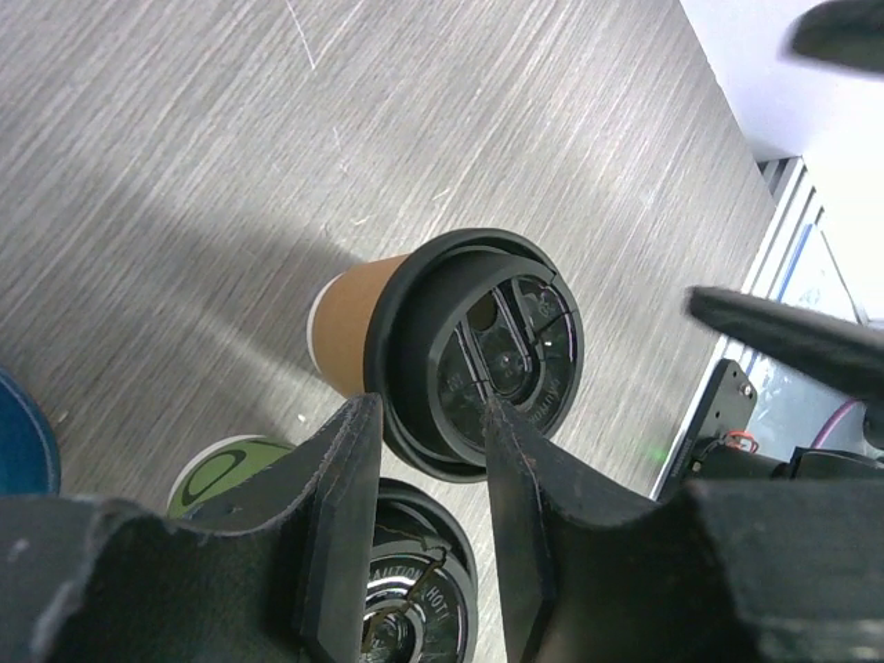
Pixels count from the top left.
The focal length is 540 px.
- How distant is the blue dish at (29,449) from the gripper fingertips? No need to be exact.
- 13 centimeters
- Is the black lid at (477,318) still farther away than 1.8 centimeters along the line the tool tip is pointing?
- yes
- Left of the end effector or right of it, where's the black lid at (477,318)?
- right
